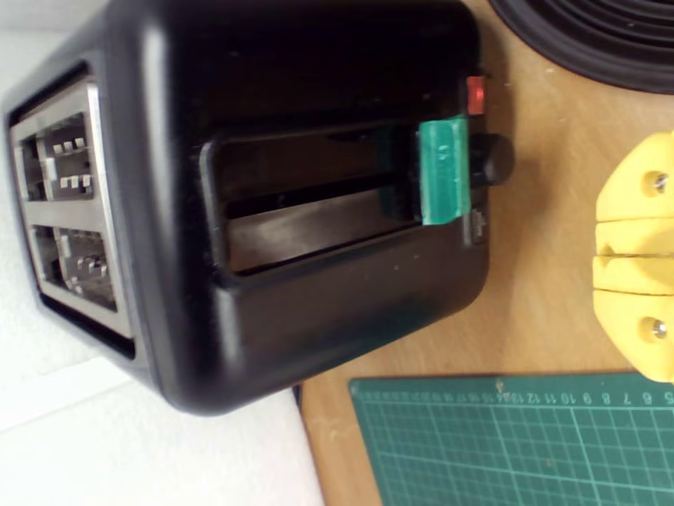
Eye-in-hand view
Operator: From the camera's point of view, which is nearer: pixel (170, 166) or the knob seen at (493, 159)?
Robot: pixel (170, 166)
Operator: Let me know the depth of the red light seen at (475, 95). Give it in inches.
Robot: 13.7 in
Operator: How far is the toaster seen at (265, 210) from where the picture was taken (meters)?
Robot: 0.254 m
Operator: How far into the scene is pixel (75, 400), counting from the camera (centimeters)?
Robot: 48.9 cm
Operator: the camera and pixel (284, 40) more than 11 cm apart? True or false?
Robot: true
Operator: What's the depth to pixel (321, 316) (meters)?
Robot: 0.281 m
